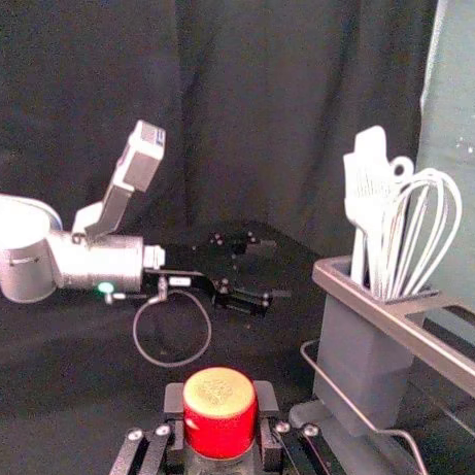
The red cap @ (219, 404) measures 2.5 centimetres across.
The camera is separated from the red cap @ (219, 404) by 13.6 centimetres.
